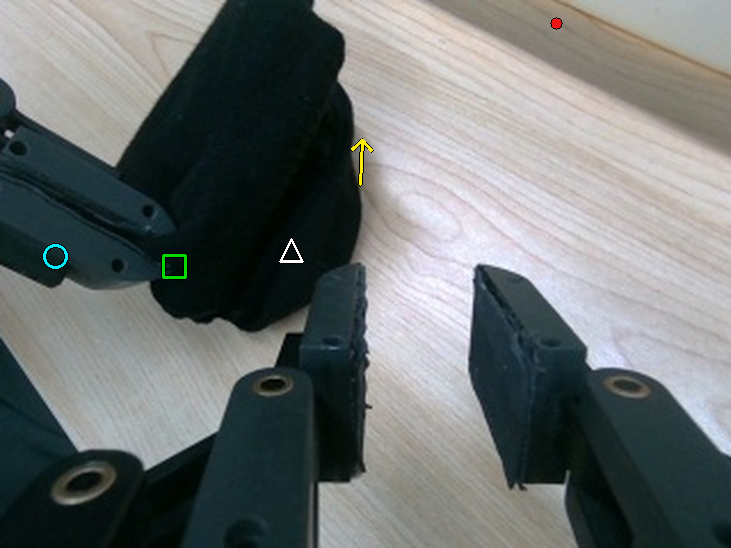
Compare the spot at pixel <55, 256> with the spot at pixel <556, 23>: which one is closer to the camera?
the spot at pixel <55, 256>
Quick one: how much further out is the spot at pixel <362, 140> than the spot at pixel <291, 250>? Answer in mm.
roughly 29 mm
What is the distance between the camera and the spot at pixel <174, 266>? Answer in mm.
roughly 121 mm
